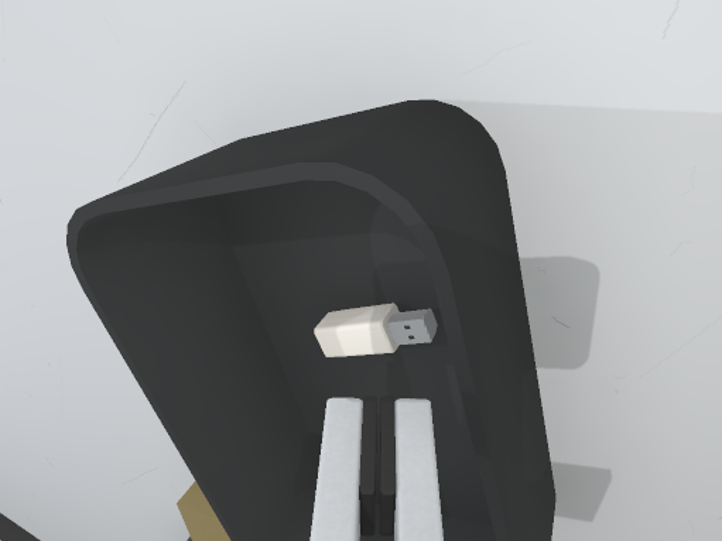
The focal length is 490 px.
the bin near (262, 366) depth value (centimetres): 17.7
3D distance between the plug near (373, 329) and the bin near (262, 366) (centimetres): 5.6
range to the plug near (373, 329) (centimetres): 14.1
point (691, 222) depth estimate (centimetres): 10.6
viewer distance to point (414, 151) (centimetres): 8.8
